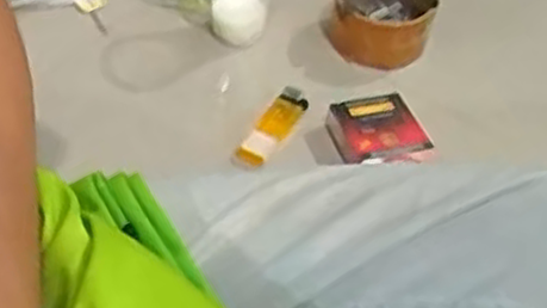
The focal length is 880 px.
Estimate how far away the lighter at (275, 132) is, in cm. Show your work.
Opposite edges: (301, 91), (245, 165)
Physical span ≈ 7.0 cm
Apparent span = sqrt((301 - 245)^2 + (165 - 91)^2) = 93 px
Depth = focal length * physical span / apparent span = 880 * 7.0 / 93 = 66.2 cm
